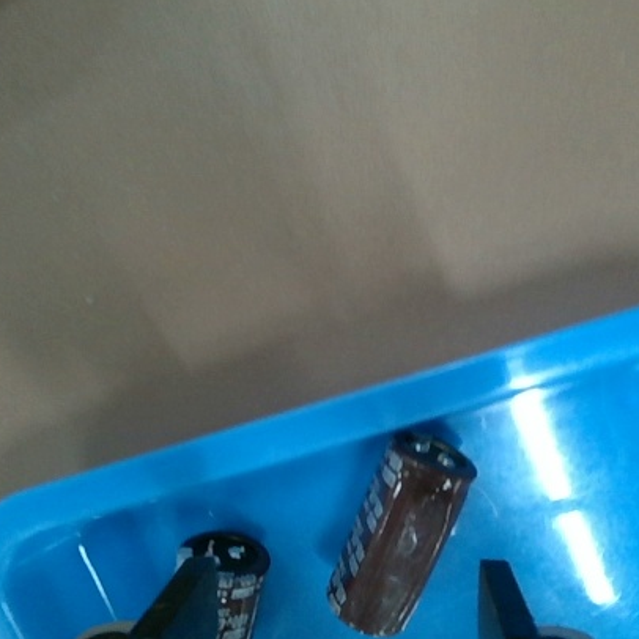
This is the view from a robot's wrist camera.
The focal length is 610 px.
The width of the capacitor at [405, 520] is 2.8cm.
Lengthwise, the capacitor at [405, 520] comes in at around 6.6cm.
